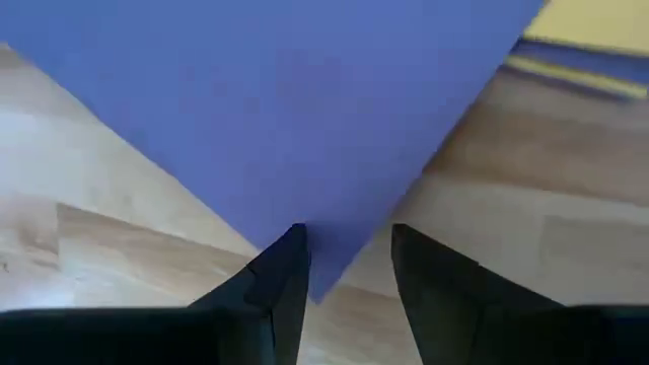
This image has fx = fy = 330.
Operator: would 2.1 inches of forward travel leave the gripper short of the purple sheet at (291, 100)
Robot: no
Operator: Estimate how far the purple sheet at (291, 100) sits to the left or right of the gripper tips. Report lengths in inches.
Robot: 1 to the left
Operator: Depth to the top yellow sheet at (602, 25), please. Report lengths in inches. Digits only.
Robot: 3
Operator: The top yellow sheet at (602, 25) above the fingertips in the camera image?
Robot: yes
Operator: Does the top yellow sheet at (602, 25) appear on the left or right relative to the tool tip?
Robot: right
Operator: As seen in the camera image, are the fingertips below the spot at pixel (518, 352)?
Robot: no
